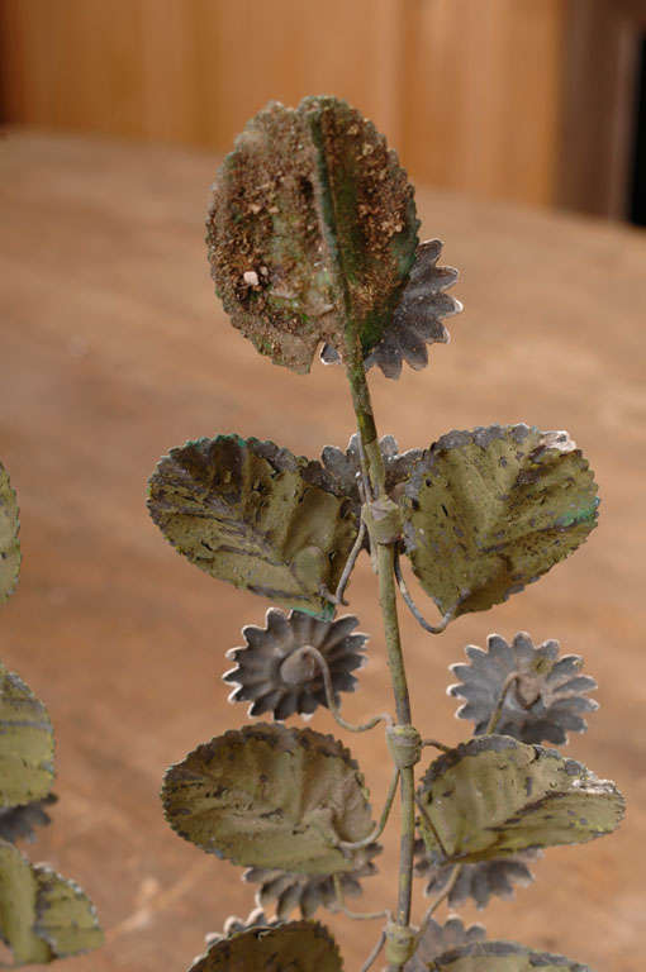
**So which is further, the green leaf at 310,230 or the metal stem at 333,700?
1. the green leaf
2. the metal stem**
2. the metal stem

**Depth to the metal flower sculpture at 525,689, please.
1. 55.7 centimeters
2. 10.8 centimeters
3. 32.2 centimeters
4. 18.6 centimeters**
1. 55.7 centimeters

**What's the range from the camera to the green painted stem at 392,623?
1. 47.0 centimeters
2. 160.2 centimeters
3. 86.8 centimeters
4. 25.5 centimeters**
1. 47.0 centimeters

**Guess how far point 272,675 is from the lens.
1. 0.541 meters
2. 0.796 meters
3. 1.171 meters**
1. 0.541 meters

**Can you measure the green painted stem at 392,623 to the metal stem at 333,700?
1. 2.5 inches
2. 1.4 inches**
1. 2.5 inches

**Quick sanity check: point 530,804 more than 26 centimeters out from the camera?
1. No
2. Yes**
2. Yes

